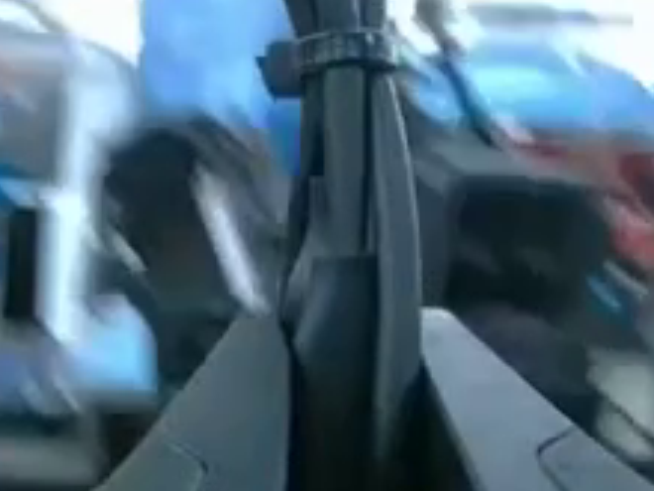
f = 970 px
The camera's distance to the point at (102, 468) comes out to 95.5 cm.
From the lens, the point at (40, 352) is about 126.6 cm away.
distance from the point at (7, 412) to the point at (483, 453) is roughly 102.4 cm
